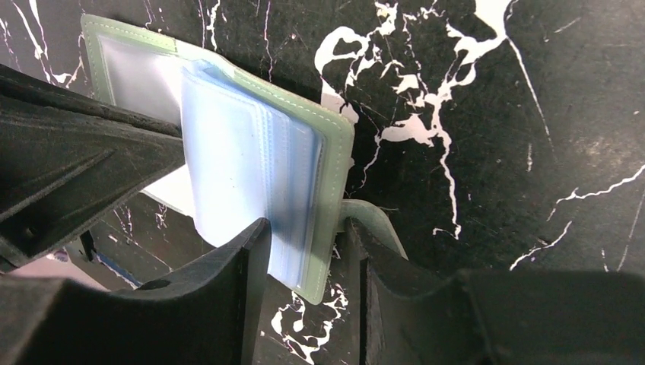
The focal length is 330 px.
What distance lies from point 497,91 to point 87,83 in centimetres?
22.4

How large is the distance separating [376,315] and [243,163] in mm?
91

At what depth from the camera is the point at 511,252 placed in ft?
0.403

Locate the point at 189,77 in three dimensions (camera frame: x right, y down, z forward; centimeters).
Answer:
(-5.6, -4.6, 13.9)

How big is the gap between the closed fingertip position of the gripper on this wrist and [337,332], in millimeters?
89

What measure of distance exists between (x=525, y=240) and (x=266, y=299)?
16.0cm

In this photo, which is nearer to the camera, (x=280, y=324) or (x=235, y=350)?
(x=235, y=350)

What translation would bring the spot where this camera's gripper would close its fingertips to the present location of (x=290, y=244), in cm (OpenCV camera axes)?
(-0.7, 1.0, 0.5)

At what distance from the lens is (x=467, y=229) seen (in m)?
0.127

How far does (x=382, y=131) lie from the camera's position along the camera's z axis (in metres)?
0.125

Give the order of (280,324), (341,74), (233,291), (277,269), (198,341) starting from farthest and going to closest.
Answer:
(280,324) > (277,269) > (341,74) > (233,291) > (198,341)

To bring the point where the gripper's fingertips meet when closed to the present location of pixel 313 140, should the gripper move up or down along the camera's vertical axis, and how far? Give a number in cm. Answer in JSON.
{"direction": "up", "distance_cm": 3.4}

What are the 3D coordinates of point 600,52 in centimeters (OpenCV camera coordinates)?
(7.2, -3.5, 8.5)

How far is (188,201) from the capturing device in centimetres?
20.3

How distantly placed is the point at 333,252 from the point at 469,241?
2.61 inches

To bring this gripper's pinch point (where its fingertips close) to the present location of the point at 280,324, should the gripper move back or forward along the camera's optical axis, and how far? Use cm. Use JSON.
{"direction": "forward", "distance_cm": 7.7}

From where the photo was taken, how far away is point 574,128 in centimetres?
9.5

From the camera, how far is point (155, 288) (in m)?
0.069

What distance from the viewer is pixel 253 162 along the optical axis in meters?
0.139

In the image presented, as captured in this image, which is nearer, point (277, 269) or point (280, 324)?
point (277, 269)

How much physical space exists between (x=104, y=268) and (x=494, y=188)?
0.377m

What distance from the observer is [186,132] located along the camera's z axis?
0.510ft

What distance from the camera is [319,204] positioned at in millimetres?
134

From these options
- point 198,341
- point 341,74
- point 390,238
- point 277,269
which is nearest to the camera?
point 198,341

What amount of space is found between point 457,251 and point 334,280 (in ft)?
0.231

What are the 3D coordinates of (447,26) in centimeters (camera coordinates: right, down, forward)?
(3.7, -4.8, 9.8)

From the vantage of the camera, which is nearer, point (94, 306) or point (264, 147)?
point (94, 306)
